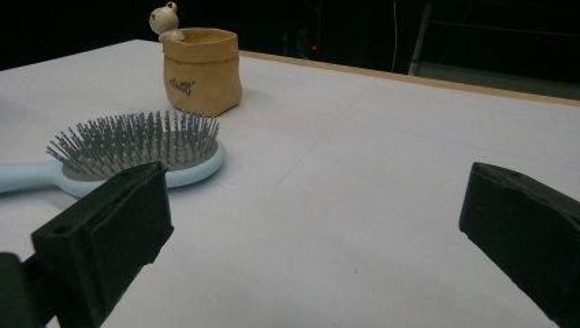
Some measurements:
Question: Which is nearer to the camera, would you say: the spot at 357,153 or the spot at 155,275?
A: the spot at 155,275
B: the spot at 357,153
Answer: A

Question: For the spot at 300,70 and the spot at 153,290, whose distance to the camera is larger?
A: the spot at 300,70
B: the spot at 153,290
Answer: A

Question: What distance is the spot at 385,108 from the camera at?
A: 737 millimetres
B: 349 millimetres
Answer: B

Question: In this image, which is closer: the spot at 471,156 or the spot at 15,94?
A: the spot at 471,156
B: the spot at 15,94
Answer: A

